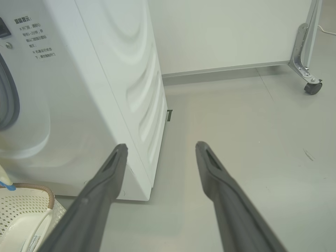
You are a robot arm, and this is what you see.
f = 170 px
Which object has the greater depth, the washing machine at column 95, row 80 or the basket at column 7, row 213?

the basket

Okay, point column 162, row 56 versus point column 99, row 97: which one's closer to the camera?

point column 99, row 97

Would you say the grey gasket at column 9, row 98 lies more than 600 millimeters from where the camera is? Answer yes or no.

no

Is it more than 300 millimeters from the camera to point column 255, row 79? Answer yes or no.

yes

distance camera point column 135, row 242
No need to be exact.

about 399 millimeters

Range to point column 178, row 59? No need to be exact.

about 722 millimeters

distance from camera to point column 189, row 114? No need to be exact.

about 679 millimeters

